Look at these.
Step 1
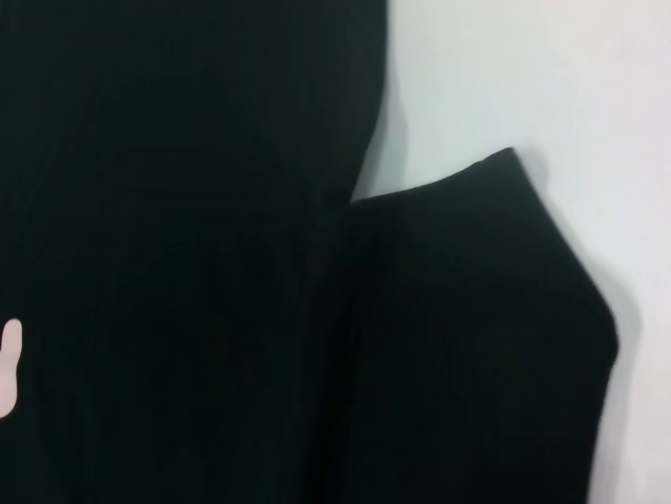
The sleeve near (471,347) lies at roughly 8.8 in from the camera.
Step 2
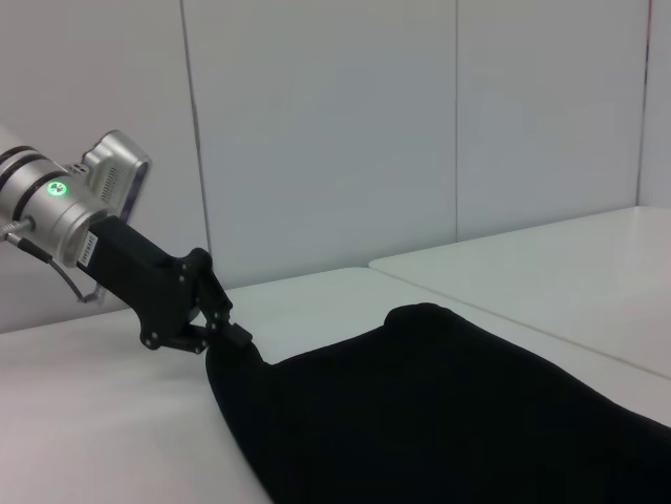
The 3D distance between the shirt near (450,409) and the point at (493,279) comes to 14.2 in.
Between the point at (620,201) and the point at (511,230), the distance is 9.9 in.
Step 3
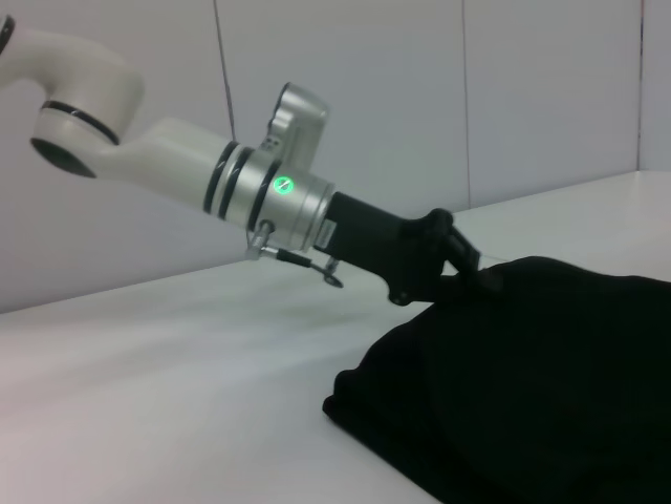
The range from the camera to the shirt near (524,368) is 17.1 in.
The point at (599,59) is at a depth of 44.8 in.
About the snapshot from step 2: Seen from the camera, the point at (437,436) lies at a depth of 16.6 in.
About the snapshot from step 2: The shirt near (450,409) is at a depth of 18.0 in.
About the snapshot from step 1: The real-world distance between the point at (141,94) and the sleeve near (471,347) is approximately 8.7 in.
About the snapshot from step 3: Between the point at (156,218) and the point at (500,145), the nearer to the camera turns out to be the point at (156,218).
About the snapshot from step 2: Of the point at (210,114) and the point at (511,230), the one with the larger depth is the point at (511,230).
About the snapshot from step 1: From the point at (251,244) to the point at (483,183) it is 4.0 in.
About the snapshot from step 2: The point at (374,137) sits 35.2 in from the camera.
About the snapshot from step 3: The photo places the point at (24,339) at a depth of 25.8 in.
